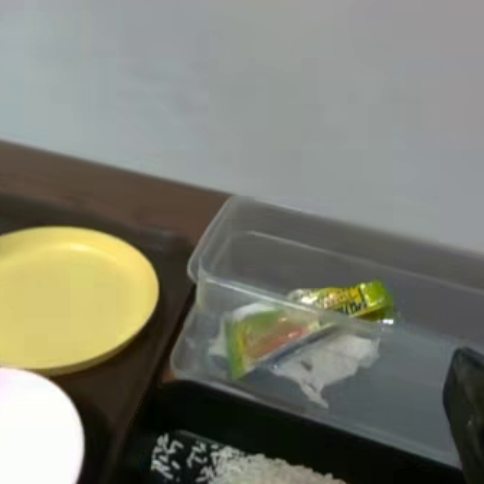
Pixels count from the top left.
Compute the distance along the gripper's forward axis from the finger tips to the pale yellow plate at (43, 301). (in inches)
10.7
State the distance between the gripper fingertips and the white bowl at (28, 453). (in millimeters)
231
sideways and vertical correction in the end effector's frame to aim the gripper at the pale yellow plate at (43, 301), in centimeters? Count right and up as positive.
(-14.3, -16.2)
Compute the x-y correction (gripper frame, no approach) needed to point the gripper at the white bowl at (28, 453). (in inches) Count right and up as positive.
(-4.1, -6.6)
